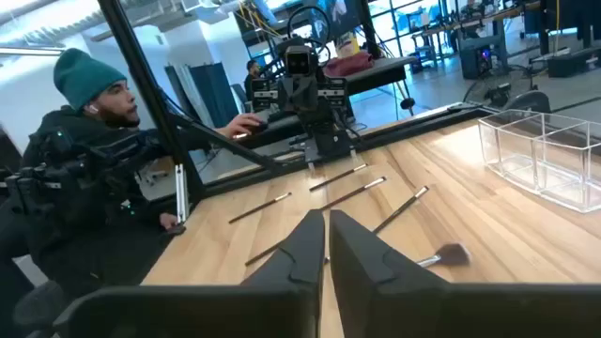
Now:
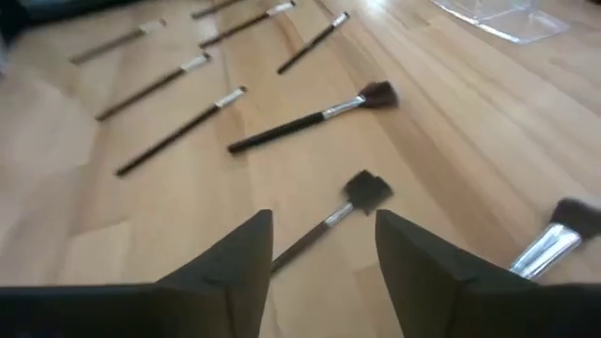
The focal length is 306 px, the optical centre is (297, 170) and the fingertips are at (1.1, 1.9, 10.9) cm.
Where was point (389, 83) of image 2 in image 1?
[460, 245]
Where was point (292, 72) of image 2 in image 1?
[383, 233]
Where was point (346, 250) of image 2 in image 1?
out of view
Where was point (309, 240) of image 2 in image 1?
out of view
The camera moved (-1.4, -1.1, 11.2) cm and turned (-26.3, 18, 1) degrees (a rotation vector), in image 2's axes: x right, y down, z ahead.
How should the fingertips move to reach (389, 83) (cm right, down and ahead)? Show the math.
Match in image 1: (460, 245)
Lens distortion: small
With the camera's turn undone = (460, 245) rotated by (26.3, -18, -1) degrees = (350, 99)
Parallax in x = 350 - 389 = -39 px
Pixels from centre = 350 - 297 = 53 px
Depth = (focal length * move right - pixels from centre * move ahead) / parallax = (306 * (-1.4) - 53 * 11.2) / (-39) = (-428.4 - 593.6) / (-39) = -1022 / (-39) = 26.2 cm
Right of the camera = (x - centre x) * depth / focal length = (389 - 297) * 26.2 / 306 = 7.9 cm
Down from the camera = (y - centre y) * depth / focal length = (83 - 170) * 26.2 / 306 = -7.4 cm
From the fingertips = (right, down, depth) - fingertips = (7.9, -7.4, 26.2) - (1.1, 1.9, 10.9) = (6.8, -9.3, 15.3) cm
Between the fingers? no
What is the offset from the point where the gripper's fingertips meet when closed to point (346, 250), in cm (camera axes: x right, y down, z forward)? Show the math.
Match in image 1: out of view, so can't triangulate
Depth by eye ≈ 18.1 cm
Right of the camera = (x - centre x) * depth / focal length = (346 - 297) * 18.1 / 306 = 2.9 cm
Down from the camera = (y - centre y) * depth / focal length = (250 - 170) * 18.1 / 306 = 4.7 cm
From the fingertips = (right, down, depth) - fingertips = (2.9, 4.7, 18.1) - (1.1, 1.9, 10.9) = (1.8, 2.8, 7.2) cm
Between the fingers? no
